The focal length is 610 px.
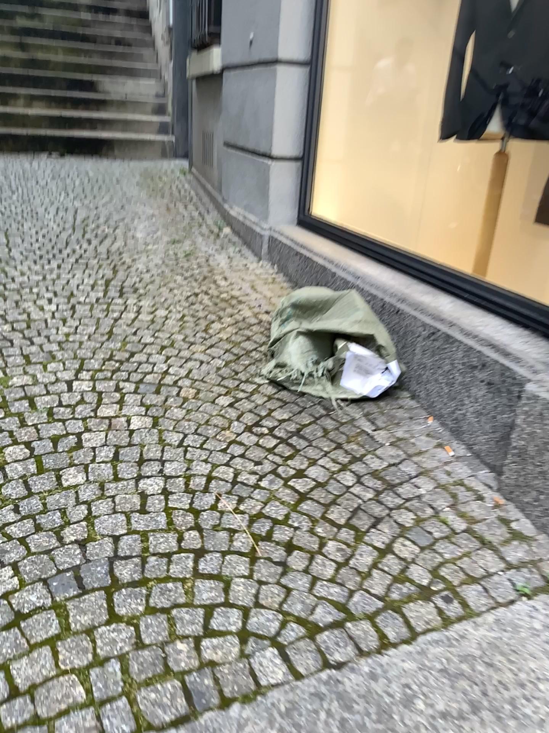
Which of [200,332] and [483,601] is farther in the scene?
[200,332]

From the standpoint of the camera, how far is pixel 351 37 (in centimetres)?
279

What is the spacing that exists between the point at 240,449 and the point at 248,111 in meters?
2.16

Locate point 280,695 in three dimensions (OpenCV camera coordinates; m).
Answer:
(0.01, 0.54, 0.97)

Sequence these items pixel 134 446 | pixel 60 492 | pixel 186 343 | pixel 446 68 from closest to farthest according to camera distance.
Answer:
pixel 60 492, pixel 134 446, pixel 186 343, pixel 446 68

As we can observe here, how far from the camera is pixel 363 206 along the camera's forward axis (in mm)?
3117

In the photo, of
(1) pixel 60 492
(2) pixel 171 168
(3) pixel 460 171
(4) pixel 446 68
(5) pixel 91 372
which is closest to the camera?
(1) pixel 60 492

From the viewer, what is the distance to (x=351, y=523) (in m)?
1.35

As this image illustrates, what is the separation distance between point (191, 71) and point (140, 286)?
227cm

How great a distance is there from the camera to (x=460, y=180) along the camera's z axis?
9.29 ft

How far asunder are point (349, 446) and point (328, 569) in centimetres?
45

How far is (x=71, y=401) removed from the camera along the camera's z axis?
1.71 metres

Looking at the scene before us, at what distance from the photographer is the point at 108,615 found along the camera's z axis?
108cm

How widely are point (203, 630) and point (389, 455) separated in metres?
0.71

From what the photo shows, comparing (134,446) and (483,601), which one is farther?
(134,446)

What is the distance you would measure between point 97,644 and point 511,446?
3.38 feet

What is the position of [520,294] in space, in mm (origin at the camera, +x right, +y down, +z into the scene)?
(838, -215, 2072)

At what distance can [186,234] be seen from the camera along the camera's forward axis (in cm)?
321

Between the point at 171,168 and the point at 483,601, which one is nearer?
the point at 483,601

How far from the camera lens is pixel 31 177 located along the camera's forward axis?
418cm

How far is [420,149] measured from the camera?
3061 millimetres

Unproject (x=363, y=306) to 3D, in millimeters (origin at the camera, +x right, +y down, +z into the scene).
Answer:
(282, -163, 1919)

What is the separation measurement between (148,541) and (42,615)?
24 centimetres
